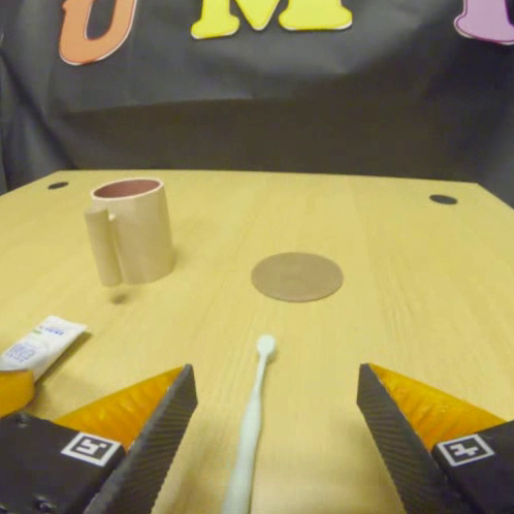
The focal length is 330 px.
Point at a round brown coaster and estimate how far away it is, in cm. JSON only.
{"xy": [295, 277], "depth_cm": 31.0}
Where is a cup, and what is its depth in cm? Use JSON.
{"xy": [126, 215], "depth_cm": 26.2}
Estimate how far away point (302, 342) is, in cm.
22.4
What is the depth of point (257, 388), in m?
0.174
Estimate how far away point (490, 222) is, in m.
0.442
